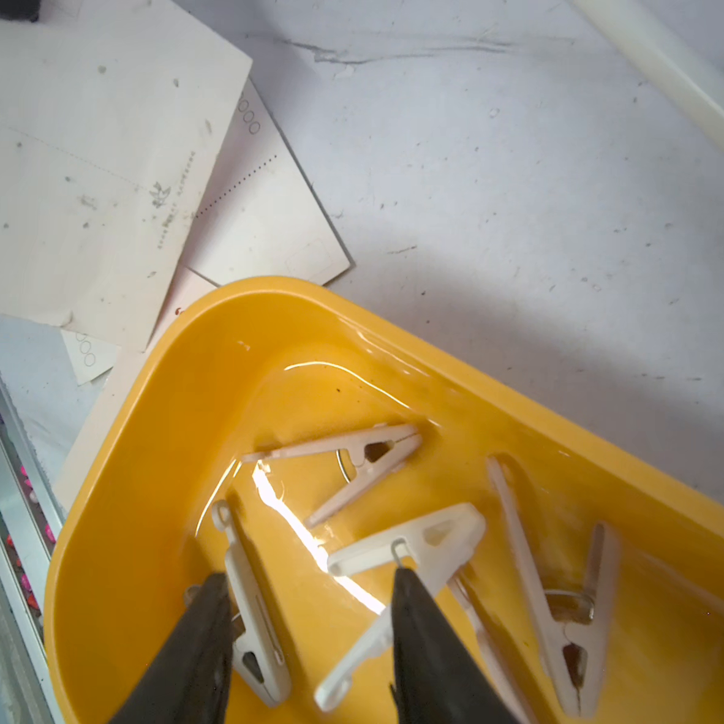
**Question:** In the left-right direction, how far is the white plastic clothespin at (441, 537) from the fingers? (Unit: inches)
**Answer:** About 1.9 in right, I think.

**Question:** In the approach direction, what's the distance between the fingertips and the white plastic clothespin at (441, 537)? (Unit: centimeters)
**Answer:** Roughly 4.6 cm ahead of the tips.

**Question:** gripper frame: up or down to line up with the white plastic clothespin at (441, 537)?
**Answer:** Move down.

